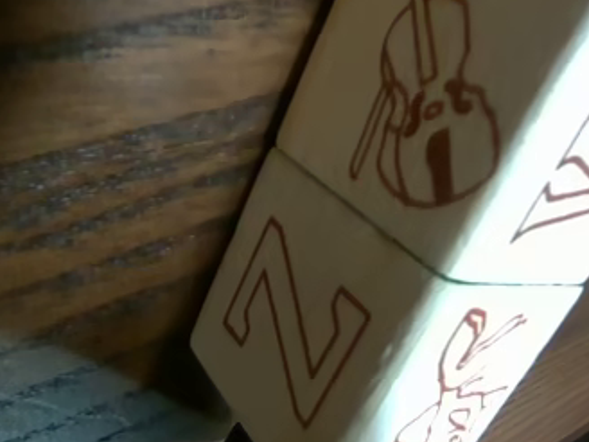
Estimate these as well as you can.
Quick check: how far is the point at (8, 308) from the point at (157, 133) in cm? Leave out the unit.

2.5

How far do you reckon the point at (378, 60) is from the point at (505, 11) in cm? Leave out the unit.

1.3

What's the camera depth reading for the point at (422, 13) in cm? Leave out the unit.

5.6

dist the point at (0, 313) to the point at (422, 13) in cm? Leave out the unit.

5.3

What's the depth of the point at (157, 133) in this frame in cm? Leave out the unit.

6.1

